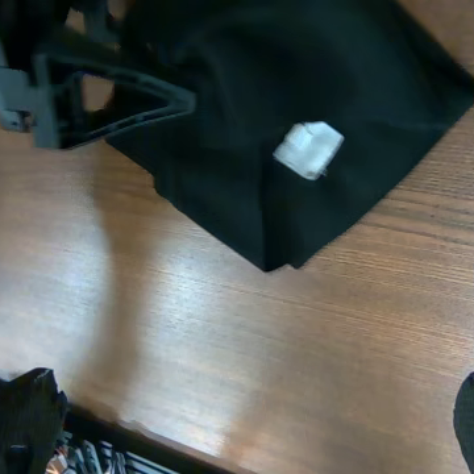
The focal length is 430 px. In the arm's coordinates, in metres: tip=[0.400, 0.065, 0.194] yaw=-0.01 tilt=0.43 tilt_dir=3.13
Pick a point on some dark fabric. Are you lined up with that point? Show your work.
Dark fabric: pixel (286, 63)
Where the gripper would land: (396, 168)
Error right in the image: about -0.074 m
Error up in the image: about 0.058 m
Image right, in the arm's axes = (cos(yaw), sin(yaw)) = (cos(-0.01), sin(-0.01)) = (1.000, -0.010)
Image up, in the arm's axes = (-sin(yaw), cos(yaw)) = (0.010, 1.000)
Move = error right * image right + error up * image up = -0.074 * (1.000, -0.010) + 0.058 * (0.010, 1.000) = (-0.073, 0.059) m
Goal = tip + move = (0.400, 0.065) + (-0.073, 0.059) = (0.327, 0.124) m
Distance to move = sqrt((-0.073)^2 + 0.059^2) = 0.094 m
Lined up (within 0.02 m)? 0.094 >= 0.02, so no
